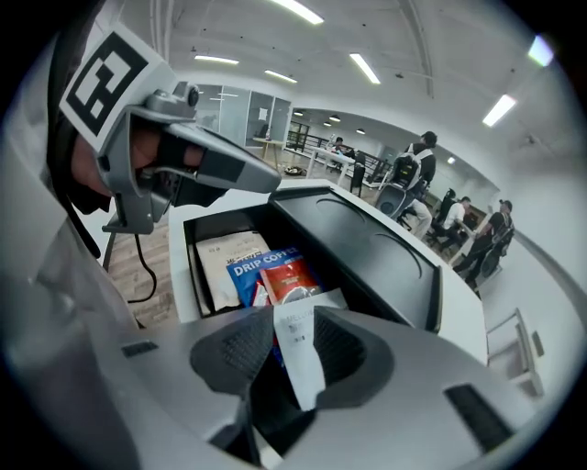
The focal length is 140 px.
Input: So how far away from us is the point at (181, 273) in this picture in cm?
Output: 14.4
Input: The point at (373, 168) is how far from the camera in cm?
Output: 391.1
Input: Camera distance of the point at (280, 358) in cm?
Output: 10.0
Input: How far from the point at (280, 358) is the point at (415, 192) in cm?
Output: 201.9
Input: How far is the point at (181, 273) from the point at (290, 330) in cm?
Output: 14.9
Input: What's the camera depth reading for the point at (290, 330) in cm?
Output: 10.8
